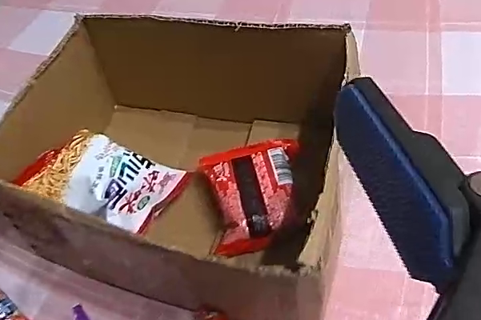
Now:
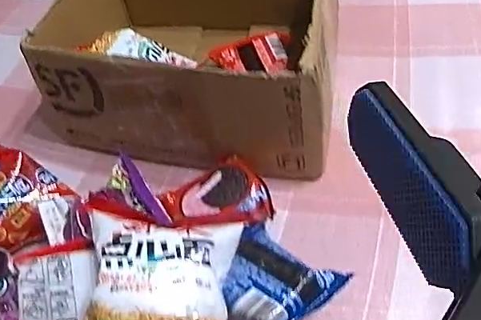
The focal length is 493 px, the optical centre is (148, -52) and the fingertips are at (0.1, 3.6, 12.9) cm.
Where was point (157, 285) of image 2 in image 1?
out of view
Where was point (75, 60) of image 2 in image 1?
[27, 201]
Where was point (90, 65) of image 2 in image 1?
[44, 211]
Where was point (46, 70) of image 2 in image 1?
out of view
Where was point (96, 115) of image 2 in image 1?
[58, 245]
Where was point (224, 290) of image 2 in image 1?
out of view
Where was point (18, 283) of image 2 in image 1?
out of view
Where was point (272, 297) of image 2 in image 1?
out of view
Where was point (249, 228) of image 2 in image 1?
out of view
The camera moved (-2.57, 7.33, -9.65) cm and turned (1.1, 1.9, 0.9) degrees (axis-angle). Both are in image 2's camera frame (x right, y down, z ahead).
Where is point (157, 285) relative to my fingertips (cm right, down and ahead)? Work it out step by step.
Same point in image 1: out of view, so can't triangulate
Depth by eye ≈ 20.8 cm
Right of the camera ≈ 0.4 cm
Down from the camera ≈ 17.2 cm
Offset = (right, down, depth) - fingertips = (0.4, 17.2, 20.8) - (0.1, 3.6, 12.9) = (0.3, 13.6, 7.9) cm
Is that point where the fingertips would close? no
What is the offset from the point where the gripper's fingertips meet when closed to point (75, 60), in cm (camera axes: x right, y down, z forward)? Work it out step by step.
Same point in image 1: (27, 201)
Lens distortion: too large to triangulate
Depth by eye ≈ 34.9 cm
Right of the camera ≈ -5.3 cm
Down from the camera ≈ 8.1 cm
Offset = (right, down, depth) - fingertips = (-5.3, 8.1, 34.9) - (0.1, 3.6, 12.9) = (-5.4, 4.5, 22.0) cm
Is that point where the fingertips would close? no
